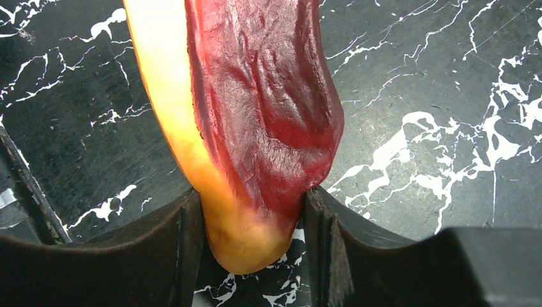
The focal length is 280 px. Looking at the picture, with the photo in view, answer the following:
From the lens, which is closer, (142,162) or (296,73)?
(296,73)

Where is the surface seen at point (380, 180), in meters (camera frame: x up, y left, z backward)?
(-0.014, -0.064, -0.163)

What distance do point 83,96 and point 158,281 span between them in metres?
0.13

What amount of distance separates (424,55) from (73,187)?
0.738 ft

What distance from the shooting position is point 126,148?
0.519 feet

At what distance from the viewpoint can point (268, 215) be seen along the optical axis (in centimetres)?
12.5

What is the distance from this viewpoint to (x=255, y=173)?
122 millimetres

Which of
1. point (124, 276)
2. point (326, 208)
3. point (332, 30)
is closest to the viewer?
point (124, 276)

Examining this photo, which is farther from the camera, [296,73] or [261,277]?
[261,277]

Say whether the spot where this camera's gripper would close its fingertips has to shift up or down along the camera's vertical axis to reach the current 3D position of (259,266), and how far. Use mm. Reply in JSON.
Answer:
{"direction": "down", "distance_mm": 35}

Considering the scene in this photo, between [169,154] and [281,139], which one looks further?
[169,154]

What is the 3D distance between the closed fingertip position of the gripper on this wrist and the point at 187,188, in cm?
4.0

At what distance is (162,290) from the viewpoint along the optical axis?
81 millimetres

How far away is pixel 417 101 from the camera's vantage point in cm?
17.0

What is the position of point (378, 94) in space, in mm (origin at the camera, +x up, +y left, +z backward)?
(38, -66, -170)

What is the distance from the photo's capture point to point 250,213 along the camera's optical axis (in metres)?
0.12

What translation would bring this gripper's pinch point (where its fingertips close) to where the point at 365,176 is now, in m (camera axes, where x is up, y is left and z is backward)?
(0.005, -0.064, -0.014)

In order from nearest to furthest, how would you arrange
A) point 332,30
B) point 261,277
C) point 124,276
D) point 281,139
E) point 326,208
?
point 124,276, point 326,208, point 281,139, point 261,277, point 332,30

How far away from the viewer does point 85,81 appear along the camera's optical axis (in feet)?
0.53

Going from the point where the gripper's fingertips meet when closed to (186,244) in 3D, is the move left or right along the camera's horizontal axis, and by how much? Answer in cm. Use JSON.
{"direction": "left", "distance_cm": 2.4}

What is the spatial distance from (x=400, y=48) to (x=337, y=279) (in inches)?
6.06

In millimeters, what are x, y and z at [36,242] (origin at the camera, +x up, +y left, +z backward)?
(-47, 129, -151)

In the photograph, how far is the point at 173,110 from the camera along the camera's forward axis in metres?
0.11

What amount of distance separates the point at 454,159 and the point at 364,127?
5.9cm

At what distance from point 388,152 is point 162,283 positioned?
0.14 meters

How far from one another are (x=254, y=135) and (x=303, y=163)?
2.5 cm

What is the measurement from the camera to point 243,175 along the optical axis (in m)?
0.12
